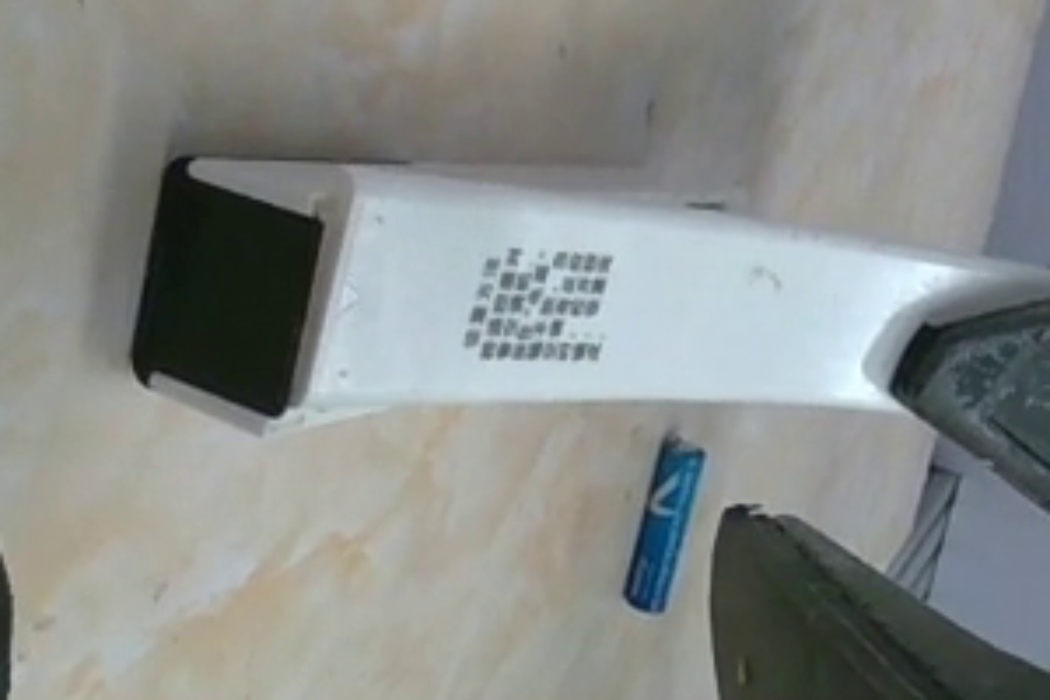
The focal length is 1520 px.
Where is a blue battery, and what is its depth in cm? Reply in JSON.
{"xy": [670, 495], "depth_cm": 36.8}
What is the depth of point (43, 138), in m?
0.162
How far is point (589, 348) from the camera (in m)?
0.205
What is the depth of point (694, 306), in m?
0.216
